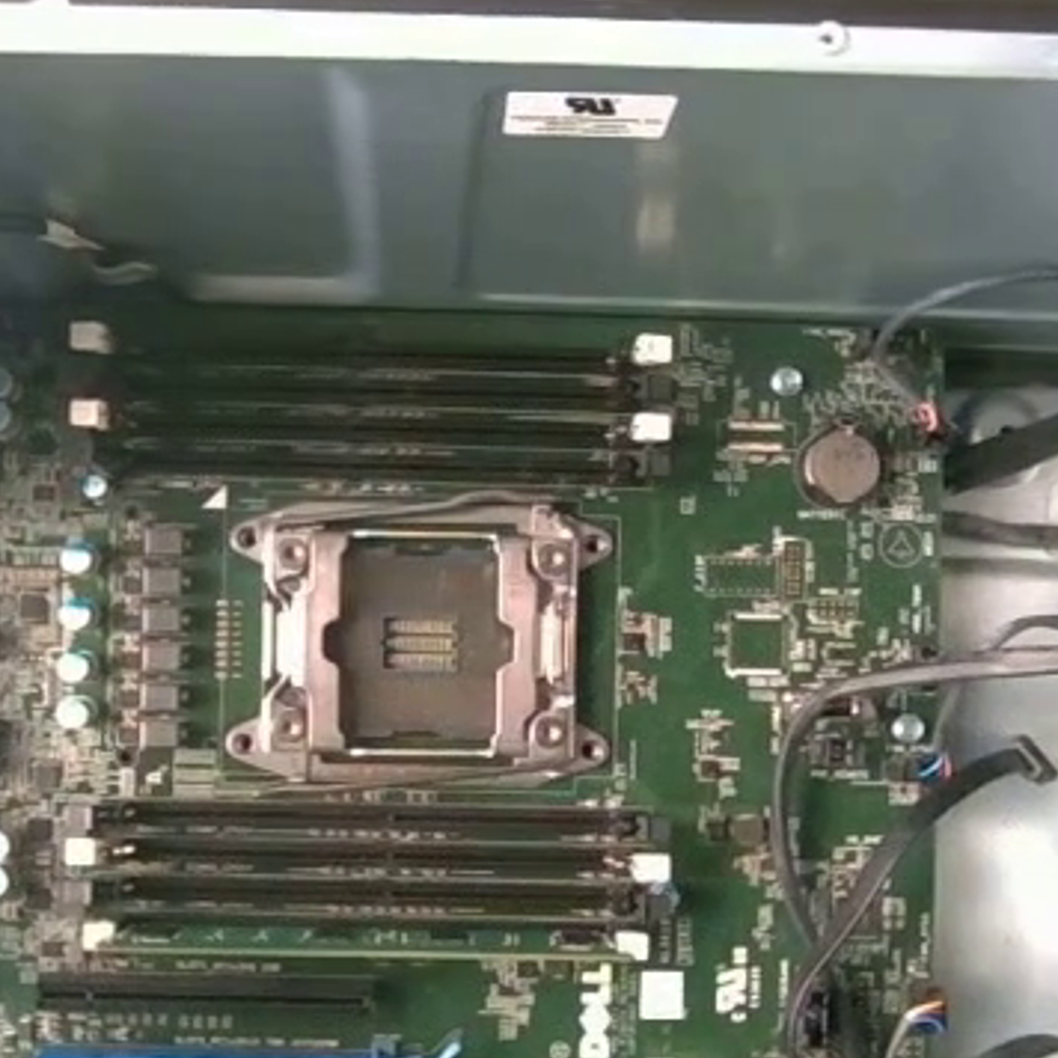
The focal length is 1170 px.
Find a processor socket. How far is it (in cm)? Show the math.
Position in the image: (417, 619)
Opposite edges: (267, 640), (576, 644)
Apparent span = sqrt((576 - 267)^2 + (644 - 640)^2) = 309 px
Actual span: about 8.3 cm
Depth = focal length * actual span / apparent span = 1170 * 8.3 / 309 = 31.4 cm
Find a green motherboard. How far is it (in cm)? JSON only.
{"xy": [352, 655], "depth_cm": 31.7}
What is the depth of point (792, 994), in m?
0.31
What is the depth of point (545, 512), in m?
0.32
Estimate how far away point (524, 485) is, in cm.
31.9
